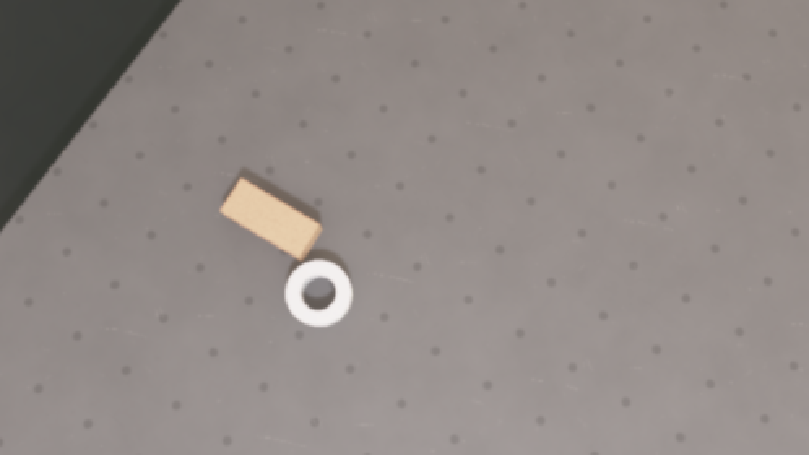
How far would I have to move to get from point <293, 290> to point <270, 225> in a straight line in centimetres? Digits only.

6.1

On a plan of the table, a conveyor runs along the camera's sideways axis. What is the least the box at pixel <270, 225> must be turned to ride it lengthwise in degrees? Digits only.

31

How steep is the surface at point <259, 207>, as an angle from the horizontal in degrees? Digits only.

0

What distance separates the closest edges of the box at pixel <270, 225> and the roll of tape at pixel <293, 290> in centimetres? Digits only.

0.7

